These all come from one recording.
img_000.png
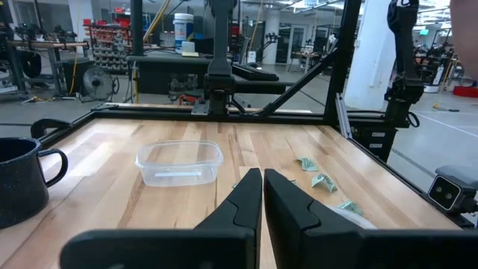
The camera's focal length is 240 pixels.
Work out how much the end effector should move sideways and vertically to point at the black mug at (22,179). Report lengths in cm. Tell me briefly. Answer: Correction is 29.2 centimetres left and 10.2 centimetres down.
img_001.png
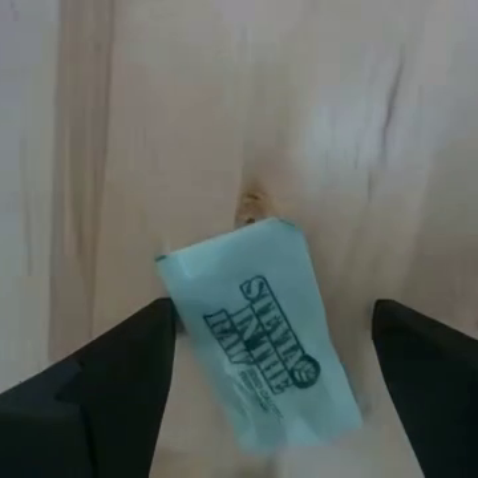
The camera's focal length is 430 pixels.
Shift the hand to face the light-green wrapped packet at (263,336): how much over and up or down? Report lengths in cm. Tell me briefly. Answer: Translate 0.3 centimetres left and 0.5 centimetres down.
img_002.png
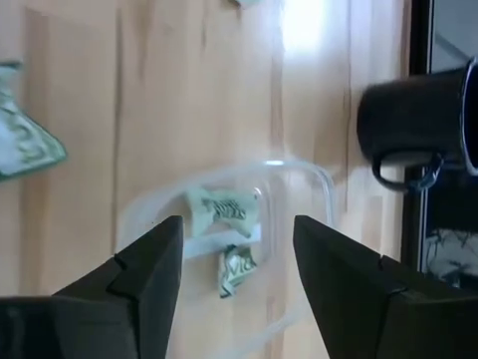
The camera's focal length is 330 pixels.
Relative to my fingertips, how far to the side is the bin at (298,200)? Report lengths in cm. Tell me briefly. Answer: Best guess: 5.8 centimetres right.
